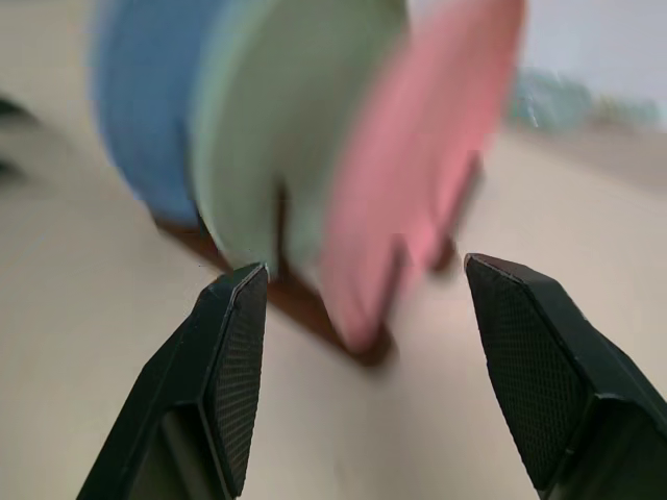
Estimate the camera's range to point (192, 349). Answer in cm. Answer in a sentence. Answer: Point (192, 349) is at a depth of 6.5 centimeters.
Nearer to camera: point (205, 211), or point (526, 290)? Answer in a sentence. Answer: Out of point (205, 211) and point (526, 290), closest to the camera is point (526, 290).
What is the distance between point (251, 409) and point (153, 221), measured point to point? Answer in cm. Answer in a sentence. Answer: Going straight from point (251, 409) to point (153, 221) covers 27.2 centimeters.
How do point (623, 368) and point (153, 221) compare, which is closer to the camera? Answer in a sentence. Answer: Comparing point (623, 368) with point (153, 221), the nearer to the camera is point (623, 368).
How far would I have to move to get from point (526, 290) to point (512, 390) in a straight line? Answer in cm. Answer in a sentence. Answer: The real-world distance between point (526, 290) and point (512, 390) is approximately 2.0 centimeters.
